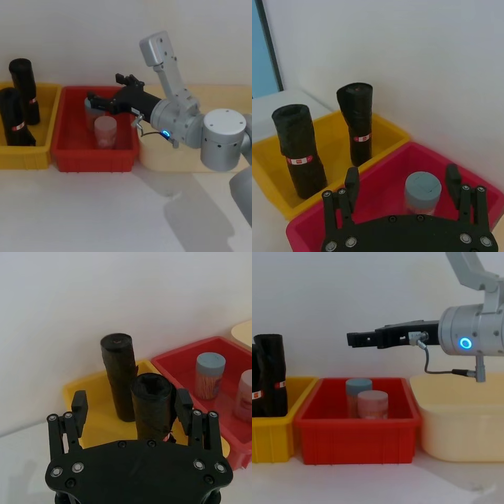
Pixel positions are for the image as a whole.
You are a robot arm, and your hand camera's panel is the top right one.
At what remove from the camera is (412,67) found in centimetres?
34.2

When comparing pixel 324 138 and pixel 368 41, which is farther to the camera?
pixel 324 138

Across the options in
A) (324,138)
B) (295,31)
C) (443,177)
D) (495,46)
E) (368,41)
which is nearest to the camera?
(495,46)

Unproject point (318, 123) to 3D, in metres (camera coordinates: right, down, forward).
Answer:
(-0.123, -0.005, 0.434)

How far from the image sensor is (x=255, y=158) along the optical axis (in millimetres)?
339

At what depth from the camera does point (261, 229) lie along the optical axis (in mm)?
311

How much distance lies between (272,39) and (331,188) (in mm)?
658

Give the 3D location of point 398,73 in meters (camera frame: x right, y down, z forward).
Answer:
(0.037, -0.095, 0.370)

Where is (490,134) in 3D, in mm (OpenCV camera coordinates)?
(160, 12, 281)

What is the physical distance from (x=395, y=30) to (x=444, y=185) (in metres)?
0.272

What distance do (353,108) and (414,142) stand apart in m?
0.127

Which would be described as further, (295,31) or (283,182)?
(295,31)

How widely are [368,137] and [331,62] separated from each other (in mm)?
245

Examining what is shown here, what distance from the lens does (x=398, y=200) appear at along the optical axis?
1.135 feet

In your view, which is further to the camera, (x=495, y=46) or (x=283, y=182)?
(x=283, y=182)

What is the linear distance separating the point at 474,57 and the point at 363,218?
0.928 ft

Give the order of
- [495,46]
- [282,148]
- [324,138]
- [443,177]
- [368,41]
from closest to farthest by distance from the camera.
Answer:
[495,46]
[282,148]
[443,177]
[368,41]
[324,138]

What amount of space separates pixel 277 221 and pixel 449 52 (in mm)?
354

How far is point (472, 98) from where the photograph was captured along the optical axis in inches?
11.09

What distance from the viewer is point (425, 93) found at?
0.341 meters

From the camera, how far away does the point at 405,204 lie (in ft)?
0.930

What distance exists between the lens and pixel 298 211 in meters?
0.259

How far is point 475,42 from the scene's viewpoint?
0.251 m
